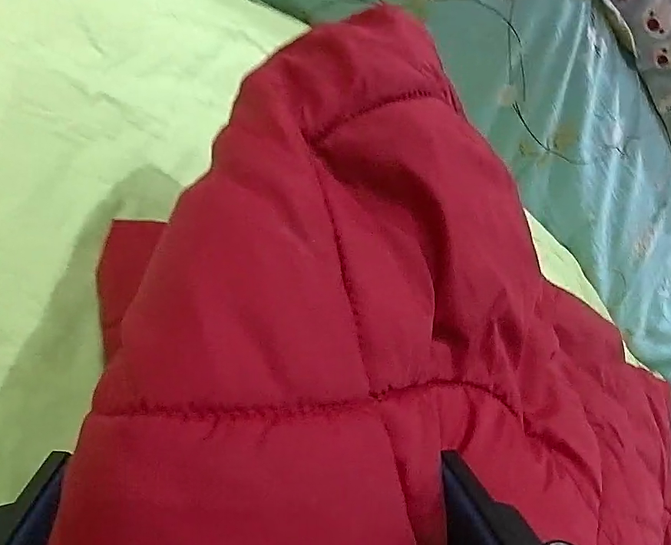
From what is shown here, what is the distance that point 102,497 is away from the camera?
73 mm

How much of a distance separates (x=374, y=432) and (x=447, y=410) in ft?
0.10

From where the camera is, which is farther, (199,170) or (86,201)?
(199,170)

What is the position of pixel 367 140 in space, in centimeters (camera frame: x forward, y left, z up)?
(13.9, -1.0, 4.0)

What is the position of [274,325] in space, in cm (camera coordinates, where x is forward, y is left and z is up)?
(10.4, 1.4, -1.2)

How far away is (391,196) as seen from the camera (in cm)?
13.8

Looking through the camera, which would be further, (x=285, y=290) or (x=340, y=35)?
(x=340, y=35)

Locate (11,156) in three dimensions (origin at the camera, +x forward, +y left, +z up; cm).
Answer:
(17.6, 14.5, 5.9)

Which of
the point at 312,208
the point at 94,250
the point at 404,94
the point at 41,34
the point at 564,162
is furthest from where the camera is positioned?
the point at 564,162

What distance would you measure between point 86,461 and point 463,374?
10.5 cm

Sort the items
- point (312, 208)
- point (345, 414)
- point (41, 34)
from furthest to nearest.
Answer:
point (41, 34), point (312, 208), point (345, 414)

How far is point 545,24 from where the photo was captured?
1.485 ft

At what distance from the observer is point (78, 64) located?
0.771 ft

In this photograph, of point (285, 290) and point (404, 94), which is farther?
point (404, 94)

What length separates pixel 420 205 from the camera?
0.14 metres

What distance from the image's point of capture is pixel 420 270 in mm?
134

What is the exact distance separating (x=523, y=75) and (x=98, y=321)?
526 millimetres

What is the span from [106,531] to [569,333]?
27.0 cm

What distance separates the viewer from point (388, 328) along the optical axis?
11.8 cm

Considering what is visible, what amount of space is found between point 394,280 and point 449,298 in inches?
0.77

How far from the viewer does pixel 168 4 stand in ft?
1.05

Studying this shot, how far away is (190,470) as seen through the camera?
8.1cm

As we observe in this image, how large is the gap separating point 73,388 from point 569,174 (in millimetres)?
639
